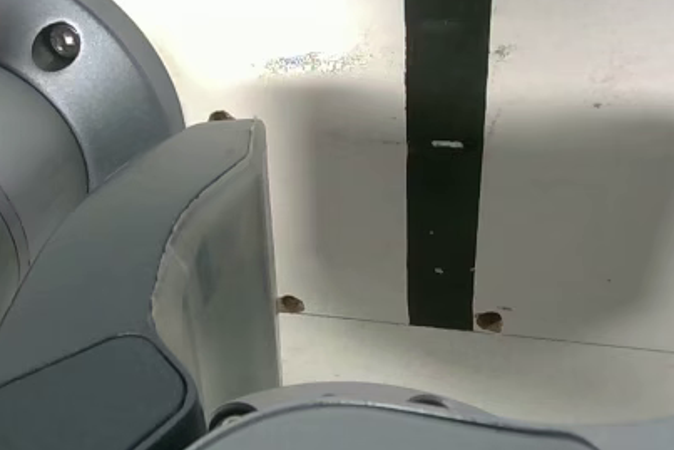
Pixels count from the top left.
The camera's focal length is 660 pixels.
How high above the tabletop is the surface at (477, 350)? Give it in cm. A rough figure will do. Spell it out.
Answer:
zero centimetres
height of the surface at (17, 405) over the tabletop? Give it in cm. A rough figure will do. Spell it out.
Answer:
twelve centimetres
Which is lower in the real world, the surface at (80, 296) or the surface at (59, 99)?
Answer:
the surface at (59, 99)
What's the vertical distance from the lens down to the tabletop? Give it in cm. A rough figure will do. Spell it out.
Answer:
sixteen centimetres
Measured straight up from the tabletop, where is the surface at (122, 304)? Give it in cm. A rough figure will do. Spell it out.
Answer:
eleven centimetres
